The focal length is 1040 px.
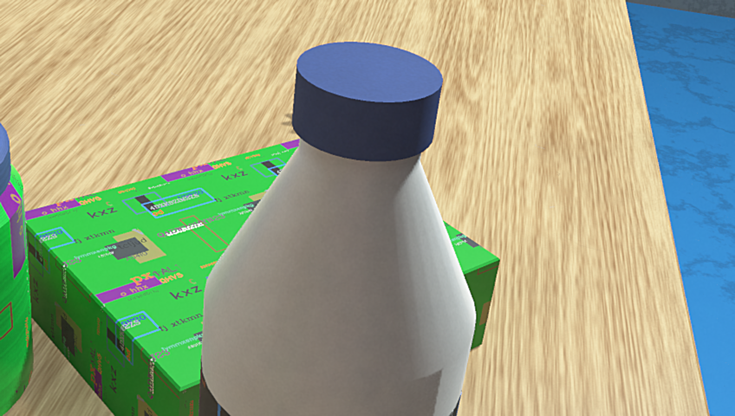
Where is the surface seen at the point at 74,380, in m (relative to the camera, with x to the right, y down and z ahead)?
(-0.112, 0.066, 0.399)

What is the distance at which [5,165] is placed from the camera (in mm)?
342

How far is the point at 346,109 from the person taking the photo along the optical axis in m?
0.201

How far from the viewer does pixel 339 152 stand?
0.206 meters

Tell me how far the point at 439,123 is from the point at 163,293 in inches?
11.52

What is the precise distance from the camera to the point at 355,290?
0.213m

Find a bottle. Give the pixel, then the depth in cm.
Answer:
(343, 258), 21.2 cm

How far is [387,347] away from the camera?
0.707ft

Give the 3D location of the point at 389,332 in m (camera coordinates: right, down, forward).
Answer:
(0.005, 0.026, 0.215)

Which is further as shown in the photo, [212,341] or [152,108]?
[152,108]

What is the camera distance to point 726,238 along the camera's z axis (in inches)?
94.05

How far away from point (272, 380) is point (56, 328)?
216 millimetres

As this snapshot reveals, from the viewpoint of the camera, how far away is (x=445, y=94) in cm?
67.0

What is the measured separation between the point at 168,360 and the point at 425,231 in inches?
6.11

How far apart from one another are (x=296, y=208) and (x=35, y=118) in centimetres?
40.4

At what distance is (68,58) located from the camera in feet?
2.136

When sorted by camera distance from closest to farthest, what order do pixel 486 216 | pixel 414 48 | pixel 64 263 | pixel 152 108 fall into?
pixel 64 263 < pixel 486 216 < pixel 152 108 < pixel 414 48

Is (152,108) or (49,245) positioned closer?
(49,245)
